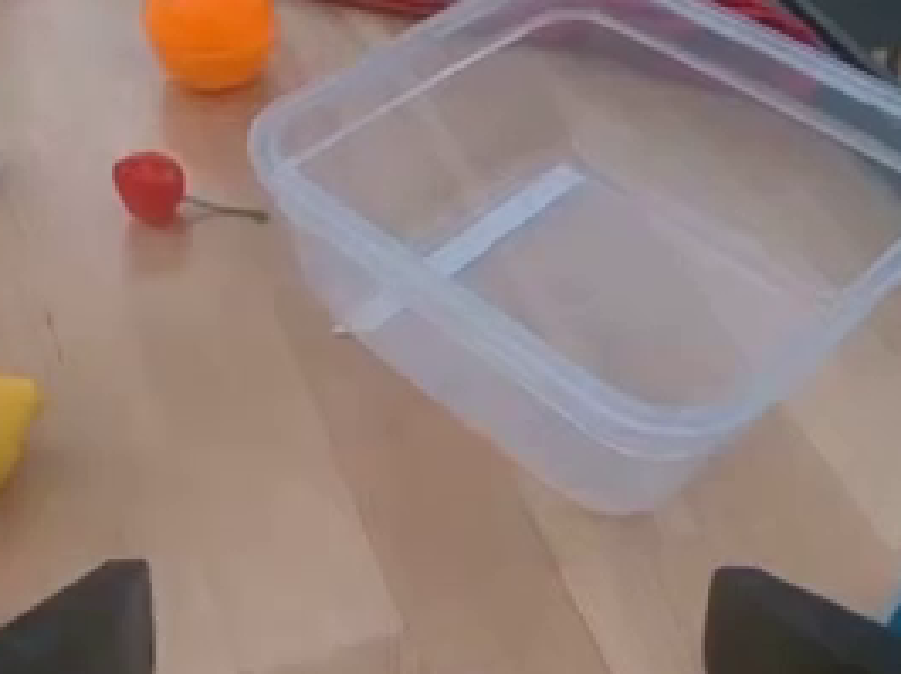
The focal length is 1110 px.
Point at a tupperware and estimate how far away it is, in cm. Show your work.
Pixel: (621, 218)
Edge pixels: (404, 378), (758, 23)
Size in the image = √((758 - 404)² + (378 - 23)²) = 501 px
Actual size ≈ 16.7 cm
Distance from the camera = focal length · actual size / size in the image = 1110 · 16.7 / 501 = 37.0 cm
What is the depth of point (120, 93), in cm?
45.7
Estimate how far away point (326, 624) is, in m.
0.30
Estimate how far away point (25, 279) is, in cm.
38.8
